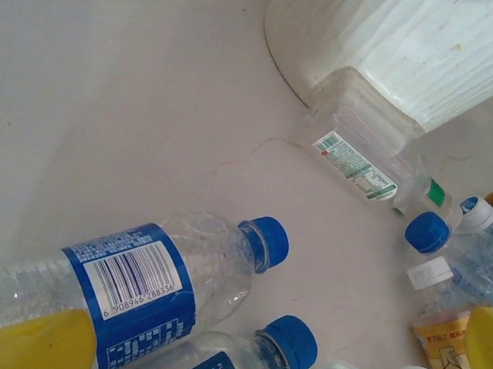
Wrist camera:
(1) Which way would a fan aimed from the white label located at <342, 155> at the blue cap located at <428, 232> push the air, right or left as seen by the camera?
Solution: Right
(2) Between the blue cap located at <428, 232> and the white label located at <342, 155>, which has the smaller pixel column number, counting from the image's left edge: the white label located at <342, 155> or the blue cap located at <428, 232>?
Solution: The white label
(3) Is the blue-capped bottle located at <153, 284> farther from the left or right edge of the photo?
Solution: Right
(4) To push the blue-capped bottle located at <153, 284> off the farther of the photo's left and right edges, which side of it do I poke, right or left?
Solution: Left
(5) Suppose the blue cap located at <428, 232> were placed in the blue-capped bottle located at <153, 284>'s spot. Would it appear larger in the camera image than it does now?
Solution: Yes
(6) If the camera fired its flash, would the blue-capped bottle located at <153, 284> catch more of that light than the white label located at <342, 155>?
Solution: Yes
